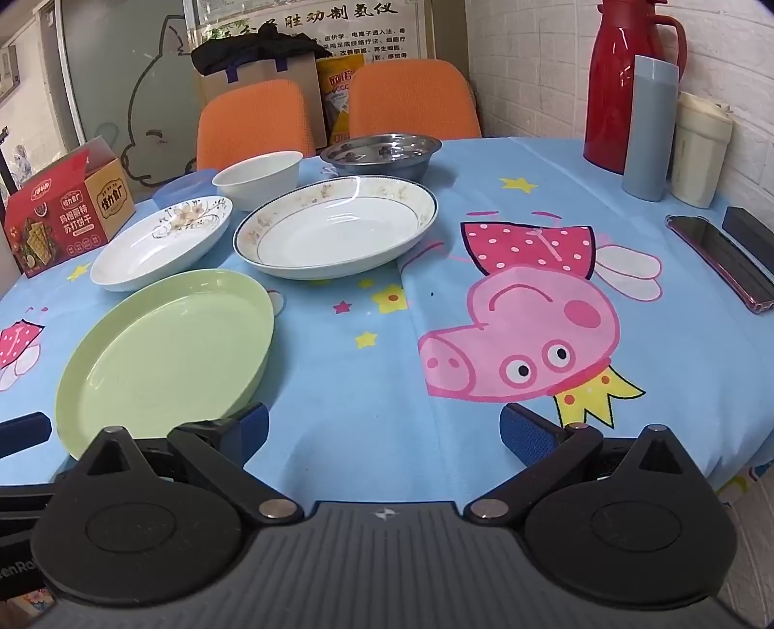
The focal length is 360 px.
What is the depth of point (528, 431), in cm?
10.7
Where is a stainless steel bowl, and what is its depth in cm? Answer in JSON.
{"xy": [409, 160], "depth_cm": 36.2}
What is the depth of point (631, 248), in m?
0.27
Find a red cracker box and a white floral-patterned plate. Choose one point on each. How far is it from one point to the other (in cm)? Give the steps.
Red cracker box: pixel (92, 197), depth ≈ 37.8 cm
White floral-patterned plate: pixel (334, 228), depth ≈ 33.5 cm
Difference in the image plane ≈ 39.3 cm
Depth difference = 37.8 − 33.5 = 4.3 cm
Distance = √(difference in the image plane² + depth difference²) = √(39.3² + 4.3²) = 39.5 cm
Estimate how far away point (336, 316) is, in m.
0.24
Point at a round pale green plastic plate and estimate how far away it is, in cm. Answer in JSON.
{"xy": [181, 350], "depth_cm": 22.6}
